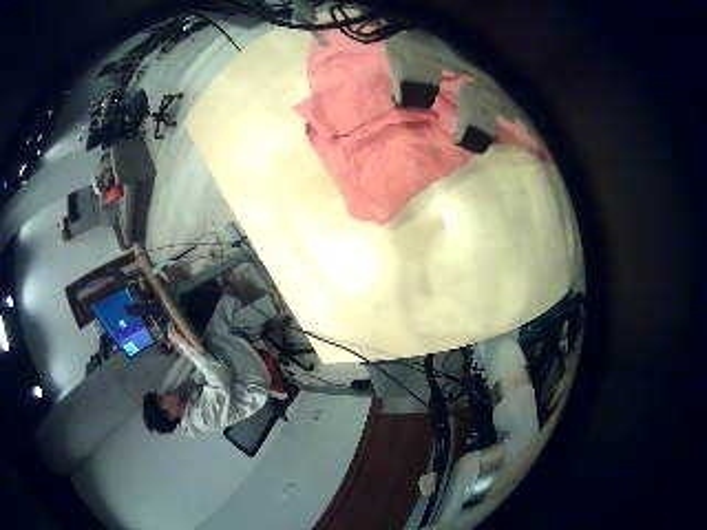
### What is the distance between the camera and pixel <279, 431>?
145.0cm.

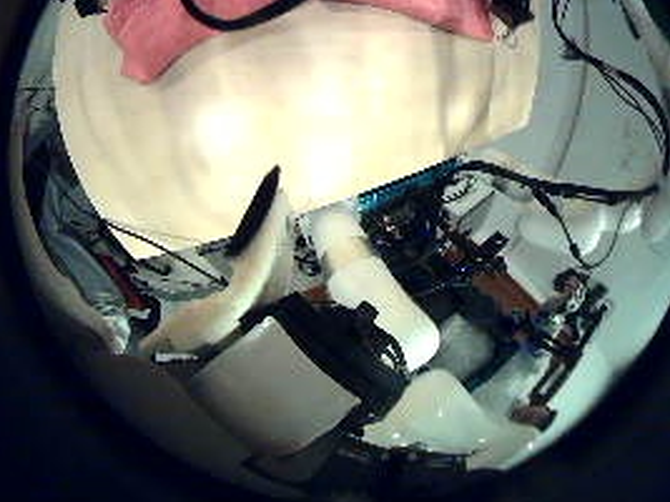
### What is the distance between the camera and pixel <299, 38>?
11.8cm.

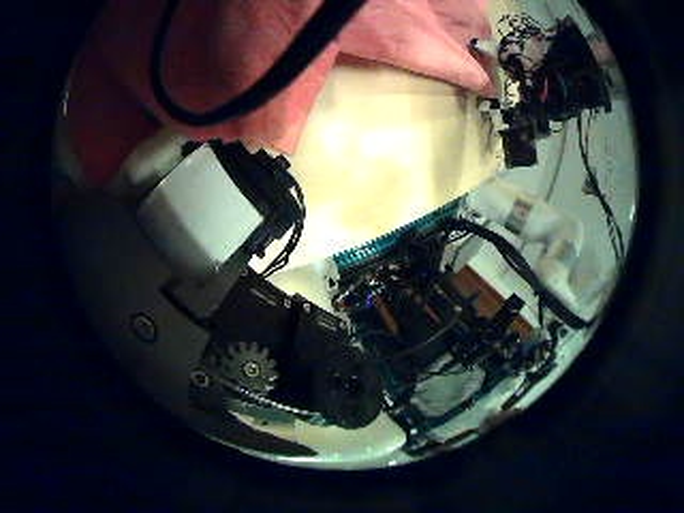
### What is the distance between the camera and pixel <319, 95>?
12.6cm.

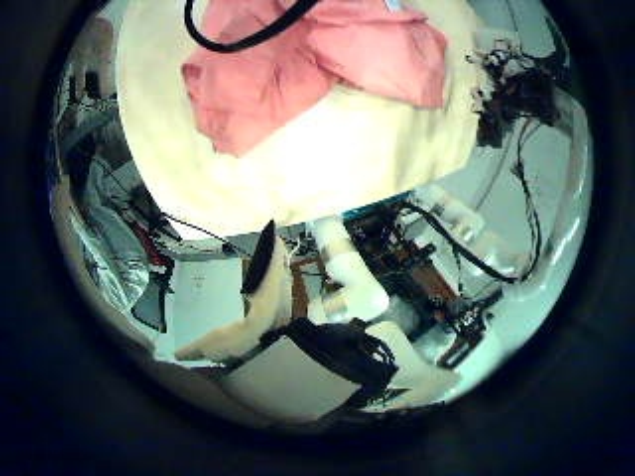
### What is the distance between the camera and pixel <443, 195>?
46.4cm.

